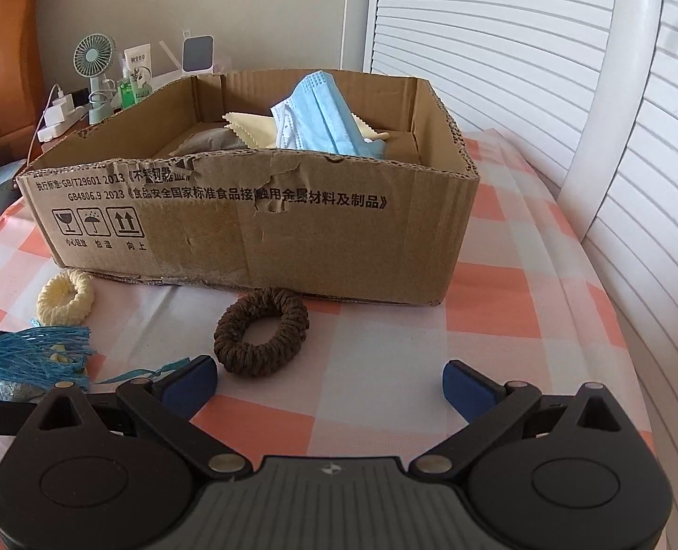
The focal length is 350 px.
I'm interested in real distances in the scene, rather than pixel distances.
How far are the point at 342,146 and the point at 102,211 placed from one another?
13.8 cm

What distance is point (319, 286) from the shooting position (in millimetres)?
173

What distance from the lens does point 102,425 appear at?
0.206 feet

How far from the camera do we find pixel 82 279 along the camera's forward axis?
170 millimetres

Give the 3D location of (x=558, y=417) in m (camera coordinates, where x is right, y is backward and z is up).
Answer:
(0.059, -0.074, -0.037)

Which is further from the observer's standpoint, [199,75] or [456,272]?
[199,75]

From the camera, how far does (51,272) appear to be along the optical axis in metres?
0.190

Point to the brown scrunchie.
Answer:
(261, 332)

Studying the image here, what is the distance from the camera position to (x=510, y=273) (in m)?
0.206

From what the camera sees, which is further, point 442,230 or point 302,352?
point 302,352

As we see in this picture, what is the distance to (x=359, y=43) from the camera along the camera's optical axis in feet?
2.658

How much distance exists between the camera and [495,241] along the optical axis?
0.231m

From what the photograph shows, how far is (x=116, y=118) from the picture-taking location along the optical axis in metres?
0.223

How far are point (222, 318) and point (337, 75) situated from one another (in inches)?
11.01

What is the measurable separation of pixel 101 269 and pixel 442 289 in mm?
201

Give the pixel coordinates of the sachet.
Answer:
(24, 358)

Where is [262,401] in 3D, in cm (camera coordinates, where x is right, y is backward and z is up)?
(-3.3, -14.3, -5.5)

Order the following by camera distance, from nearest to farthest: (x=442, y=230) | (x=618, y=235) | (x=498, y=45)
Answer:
(x=442, y=230)
(x=618, y=235)
(x=498, y=45)

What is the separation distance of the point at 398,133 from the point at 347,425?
0.984 ft
